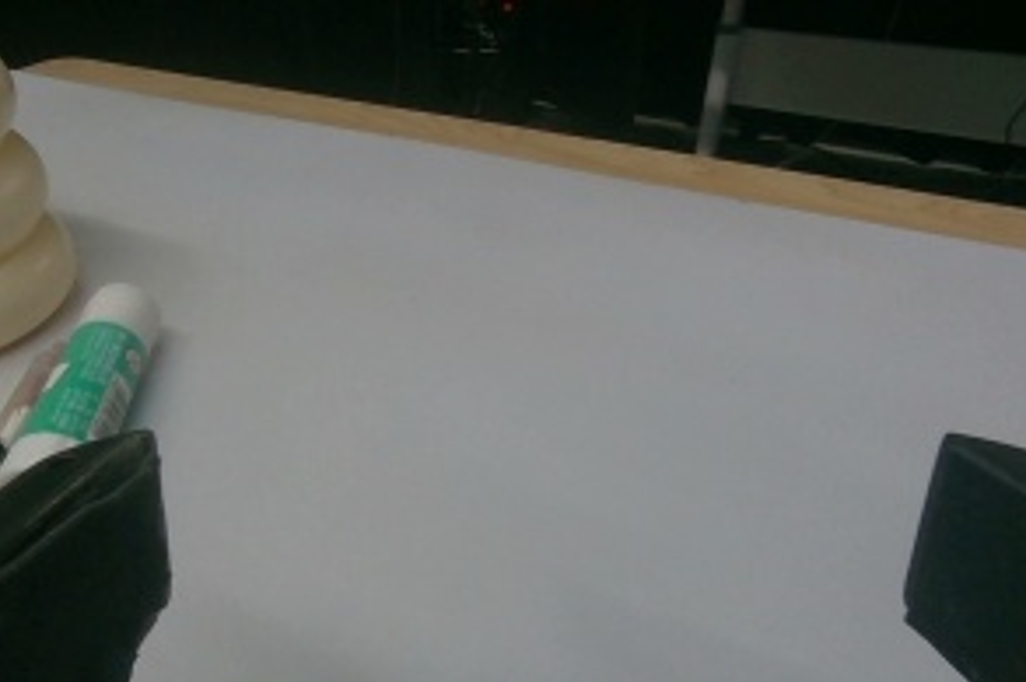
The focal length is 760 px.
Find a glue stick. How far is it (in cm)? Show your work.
Location: (85, 400)
Endpoints: (50, 379), (121, 418)
Size in the image = √((121 − 50)² + (418 − 379)²) = 81 px
Real size ≈ 2.4 cm
Depth = focal length × real size / size in the image = 760 × 2.4 / 81 = 22.5 cm
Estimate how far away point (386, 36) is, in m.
1.441
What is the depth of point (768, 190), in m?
0.425
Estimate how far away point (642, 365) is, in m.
0.271
